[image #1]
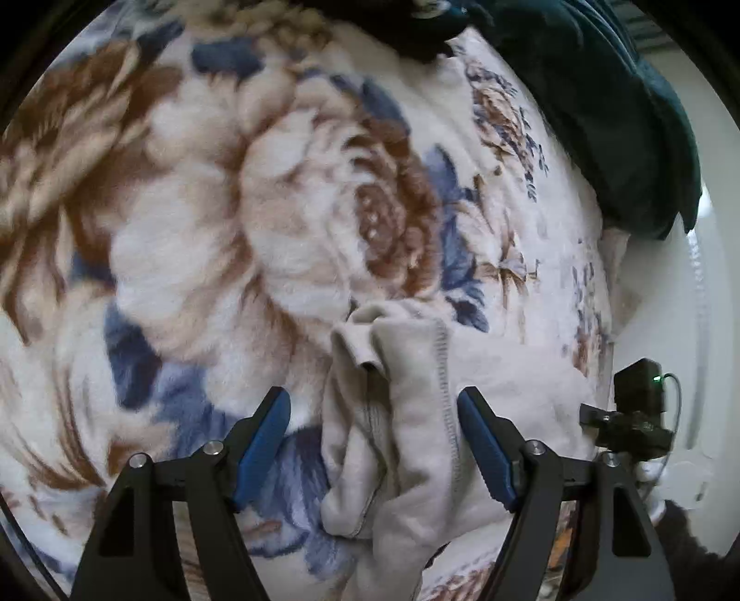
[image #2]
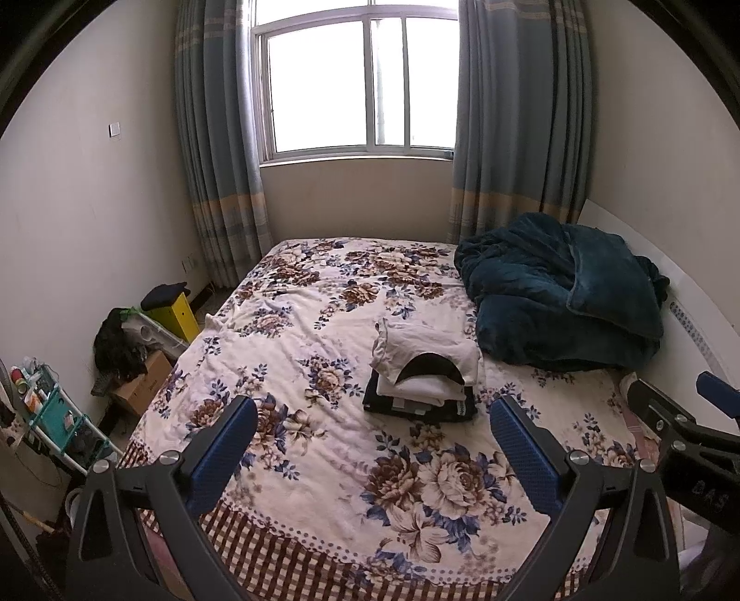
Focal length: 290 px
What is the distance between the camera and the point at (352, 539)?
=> It's roughly 0.383 m from the lens.
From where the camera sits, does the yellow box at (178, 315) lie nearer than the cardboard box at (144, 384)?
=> Nope
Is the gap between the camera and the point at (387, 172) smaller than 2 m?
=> Yep
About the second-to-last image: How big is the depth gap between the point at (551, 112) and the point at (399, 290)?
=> The point at (551, 112) is farther by 0.198 m.
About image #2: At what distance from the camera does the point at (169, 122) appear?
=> I'd estimate 1.202 m.
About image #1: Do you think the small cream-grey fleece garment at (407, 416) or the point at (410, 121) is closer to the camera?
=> It looks like the small cream-grey fleece garment at (407, 416) is nearer.
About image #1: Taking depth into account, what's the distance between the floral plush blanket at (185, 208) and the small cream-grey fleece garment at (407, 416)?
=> ~0.113 m
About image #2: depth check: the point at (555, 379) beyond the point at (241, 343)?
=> Nope
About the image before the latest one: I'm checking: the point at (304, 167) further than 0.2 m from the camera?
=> Nope
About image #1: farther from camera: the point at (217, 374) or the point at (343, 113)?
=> The point at (343, 113) sits farther back.
